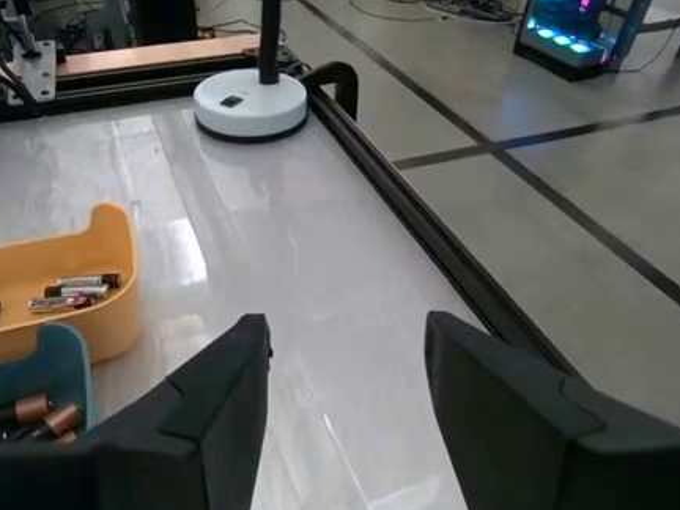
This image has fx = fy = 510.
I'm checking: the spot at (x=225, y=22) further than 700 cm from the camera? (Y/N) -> N
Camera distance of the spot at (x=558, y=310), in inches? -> 60.8 in from the camera.
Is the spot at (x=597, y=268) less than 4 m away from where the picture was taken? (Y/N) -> Y
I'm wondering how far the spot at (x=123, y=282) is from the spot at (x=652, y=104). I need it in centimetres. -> It's about 300.1 cm.
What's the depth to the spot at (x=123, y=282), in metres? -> Depth: 0.362 m.
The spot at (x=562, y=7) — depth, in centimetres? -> 300.3 cm.
